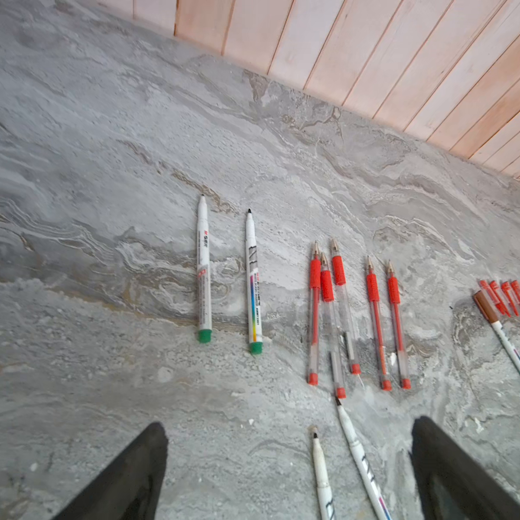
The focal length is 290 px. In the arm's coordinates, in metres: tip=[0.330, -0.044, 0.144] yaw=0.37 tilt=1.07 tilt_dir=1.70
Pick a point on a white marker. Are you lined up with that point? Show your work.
White marker: at (324, 490)
Going straight down, the gripper lands at: (208, 450)
Error right in the picture ≈ 0.089 m
Error up in the picture ≈ -0.025 m
Picture right, in the arm's axes = (cos(yaw), sin(yaw)) = (cos(0.37), sin(0.37)) = (0.932, 0.362)
Picture up, in the arm's axes = (-sin(yaw), cos(yaw)) = (-0.362, 0.932)
Move = error right * picture right + error up * picture up = 0.089 * (0.932, 0.362) + (-0.025) * (-0.362, 0.932) = (0.092, 0.009) m
New position = tip + move = (0.330, -0.044) + (0.092, 0.009) = (0.422, -0.035) m
Distance to move = sqrt(0.092^2 + 0.009^2) = 0.092 m
Lined up (within 0.02 m)? 0.092 >= 0.02, so no
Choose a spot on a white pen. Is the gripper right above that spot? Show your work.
White pen: at (203, 248)
Going straight down, the gripper lands at: (208, 450)
Error right in the picture ≈ -0.026 m
Error up in the picture ≈ 0.139 m
Picture right, in the arm's axes = (cos(yaw), sin(yaw)) = (cos(0.37), sin(0.37)) = (0.932, 0.362)
Picture up, in the arm's axes = (-sin(yaw), cos(yaw)) = (-0.362, 0.932)
Move = error right * picture right + error up * picture up = -0.026 * (0.932, 0.362) + 0.139 * (-0.362, 0.932) = (-0.075, 0.120) m
New position = tip + move = (0.330, -0.044) + (-0.075, 0.120) = (0.255, 0.076) m
Distance to move = sqrt((-0.075)^2 + 0.120^2) = 0.142 m
Lined up (within 0.02 m)? 0.142 >= 0.02, so no
